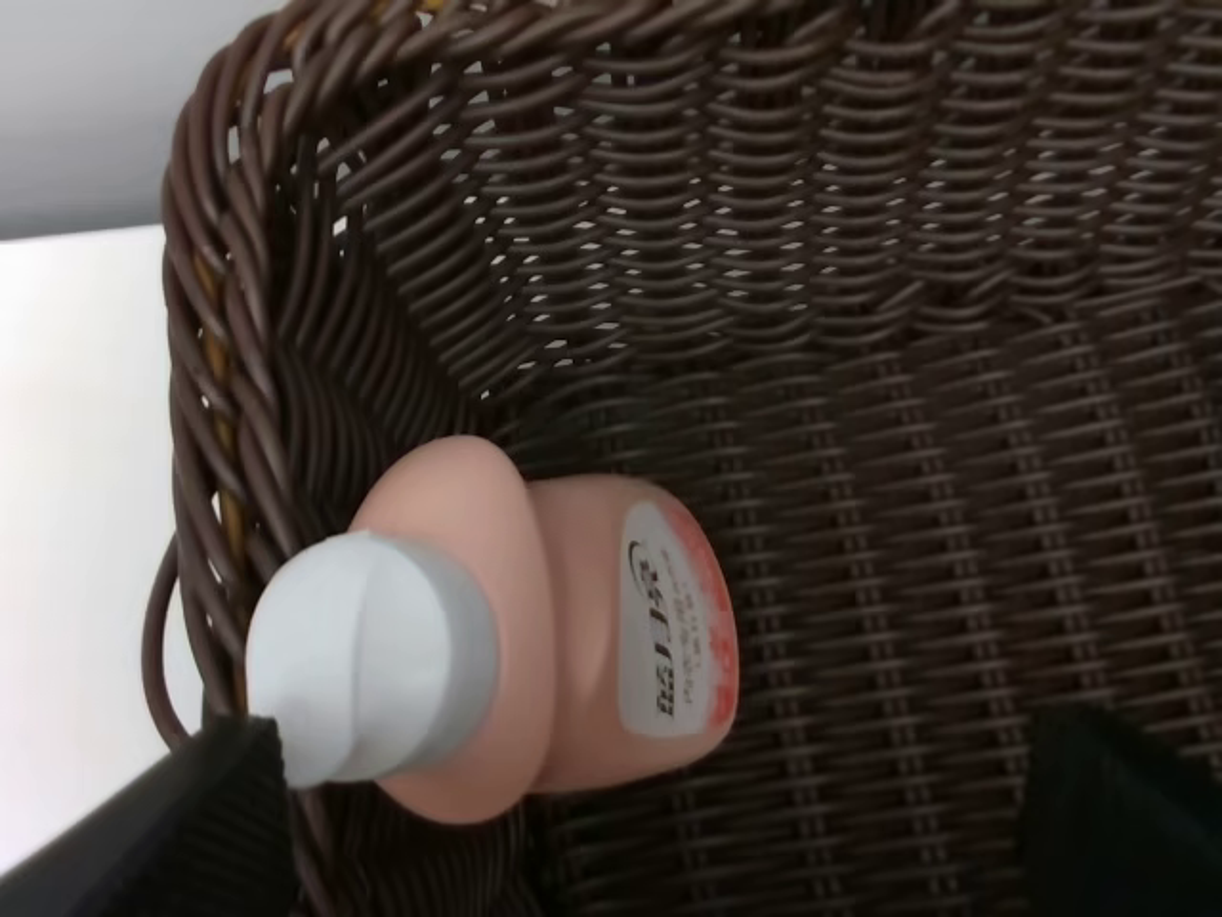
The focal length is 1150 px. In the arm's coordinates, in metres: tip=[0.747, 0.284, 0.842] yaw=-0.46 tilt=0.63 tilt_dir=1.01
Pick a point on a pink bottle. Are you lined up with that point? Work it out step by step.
Pink bottle: at (573, 660)
Where the gripper would land if lowered vertically: (615, 743)
Error right in the image ≈ -0.007 m
Error up in the image ≈ 0.012 m
Image right, in the arm's axes = (cos(yaw), sin(yaw)) = (cos(-0.46), sin(-0.46)) = (0.896, -0.444)
Image up, in the arm's axes = (-sin(yaw), cos(yaw)) = (0.444, 0.896)
Move = error right · image right + error up · image up = -0.007 · (0.896, -0.444) + 0.012 · (0.444, 0.896) = (-0.001, 0.014) m
Goal = tip + move = (0.747, 0.284) + (-0.001, 0.014) = (0.746, 0.298) m
Length of the move = √((-0.001)² + 0.014²) = 0.014 m
Lined up (within 0.02 m)? 0.014 < 0.02, so yes
